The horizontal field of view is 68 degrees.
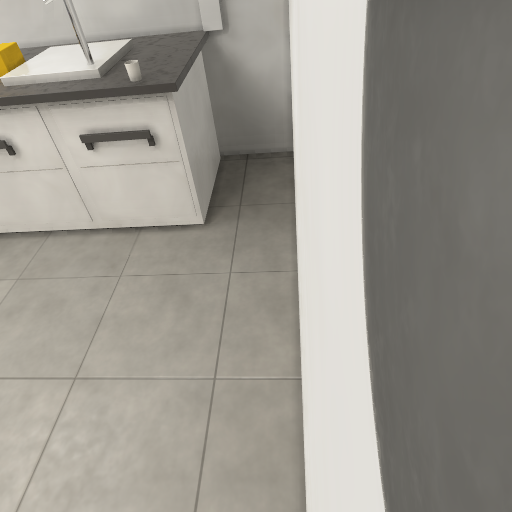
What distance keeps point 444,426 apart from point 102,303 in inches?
68.81

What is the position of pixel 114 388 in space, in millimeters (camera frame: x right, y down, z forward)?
(-578, 542, 1537)

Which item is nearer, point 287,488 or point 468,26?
point 468,26

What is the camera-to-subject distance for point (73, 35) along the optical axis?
239.8cm

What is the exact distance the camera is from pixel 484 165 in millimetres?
344

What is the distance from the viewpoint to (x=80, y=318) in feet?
6.014

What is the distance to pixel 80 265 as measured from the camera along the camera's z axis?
2124 millimetres

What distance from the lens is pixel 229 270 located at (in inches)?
77.81

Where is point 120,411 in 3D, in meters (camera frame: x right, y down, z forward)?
(-0.527, 0.604, 1.462)

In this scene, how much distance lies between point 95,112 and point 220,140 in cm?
114.6

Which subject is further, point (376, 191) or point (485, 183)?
point (376, 191)

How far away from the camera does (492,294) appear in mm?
337

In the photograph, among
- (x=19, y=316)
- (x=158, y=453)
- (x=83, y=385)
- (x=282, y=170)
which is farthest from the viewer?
(x=282, y=170)

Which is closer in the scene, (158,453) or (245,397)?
(158,453)

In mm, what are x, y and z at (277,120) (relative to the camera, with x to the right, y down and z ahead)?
(154, -974, 2703)

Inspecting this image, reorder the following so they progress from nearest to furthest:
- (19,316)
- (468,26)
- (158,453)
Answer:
(468,26)
(158,453)
(19,316)

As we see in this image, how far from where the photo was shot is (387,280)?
0.729 meters

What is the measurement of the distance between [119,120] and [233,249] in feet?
2.847

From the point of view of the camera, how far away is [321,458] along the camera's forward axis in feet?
0.231

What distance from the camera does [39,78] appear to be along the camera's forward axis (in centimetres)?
180.9

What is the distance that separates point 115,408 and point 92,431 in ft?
0.352

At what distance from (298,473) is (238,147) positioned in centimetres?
225.5

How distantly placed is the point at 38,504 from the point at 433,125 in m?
1.575
